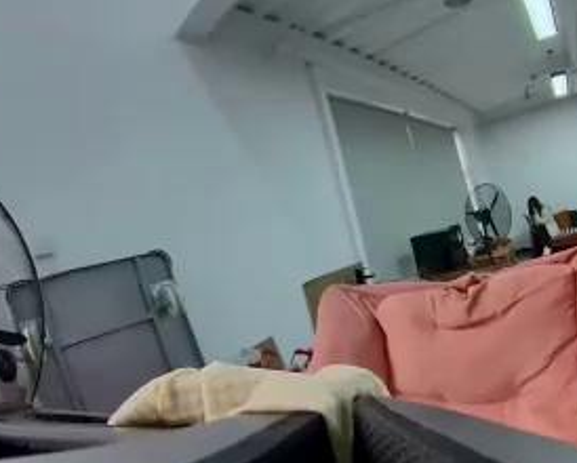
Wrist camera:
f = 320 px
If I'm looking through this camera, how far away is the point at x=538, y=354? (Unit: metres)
Close to 0.41 m.
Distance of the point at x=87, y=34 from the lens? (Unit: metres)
Close to 1.49 m.
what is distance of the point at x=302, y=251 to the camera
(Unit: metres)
Roughly 2.21 m from the viewpoint.
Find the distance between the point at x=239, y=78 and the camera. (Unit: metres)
It's roughly 2.11 m from the lens.
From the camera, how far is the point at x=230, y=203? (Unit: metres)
That's 1.92 m.
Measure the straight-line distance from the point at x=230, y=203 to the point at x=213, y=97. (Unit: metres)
Around 0.69 m.
